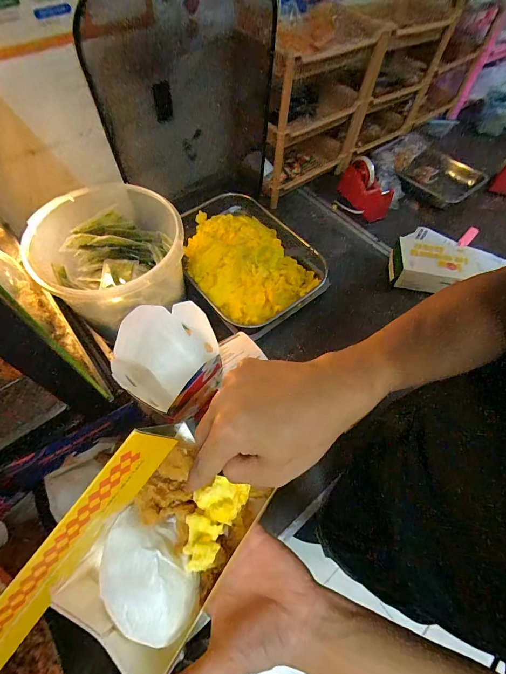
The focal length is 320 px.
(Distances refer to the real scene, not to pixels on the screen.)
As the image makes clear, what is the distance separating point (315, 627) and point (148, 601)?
139 millimetres

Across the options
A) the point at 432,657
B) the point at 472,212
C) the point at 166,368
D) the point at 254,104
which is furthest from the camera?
the point at 472,212

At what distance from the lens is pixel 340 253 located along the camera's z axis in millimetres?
844

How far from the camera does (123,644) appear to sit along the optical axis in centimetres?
25.3

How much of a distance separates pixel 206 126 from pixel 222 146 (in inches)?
2.42

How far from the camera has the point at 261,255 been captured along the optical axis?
72.9 cm

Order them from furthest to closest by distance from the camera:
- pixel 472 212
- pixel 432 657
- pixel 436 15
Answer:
1. pixel 472 212
2. pixel 436 15
3. pixel 432 657

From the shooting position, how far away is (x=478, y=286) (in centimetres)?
30.9

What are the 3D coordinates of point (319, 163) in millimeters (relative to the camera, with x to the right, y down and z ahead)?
(208, -541, 1005)

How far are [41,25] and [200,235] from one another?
0.414 meters

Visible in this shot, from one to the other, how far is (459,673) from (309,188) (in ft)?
3.062

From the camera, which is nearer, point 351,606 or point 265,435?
point 265,435

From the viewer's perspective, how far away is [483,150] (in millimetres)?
1217

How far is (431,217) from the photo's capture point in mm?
969

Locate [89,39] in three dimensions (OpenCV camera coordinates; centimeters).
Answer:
(-28.5, -51.8, 56.1)

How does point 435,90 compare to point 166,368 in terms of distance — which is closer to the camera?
point 166,368

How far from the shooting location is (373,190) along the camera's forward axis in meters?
0.884

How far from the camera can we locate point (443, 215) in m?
0.979

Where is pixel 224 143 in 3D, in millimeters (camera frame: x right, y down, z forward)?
(-73, -487, 811)

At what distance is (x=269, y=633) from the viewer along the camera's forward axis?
0.851ft

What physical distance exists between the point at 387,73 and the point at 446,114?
647 millimetres

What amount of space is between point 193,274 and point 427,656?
67.3cm
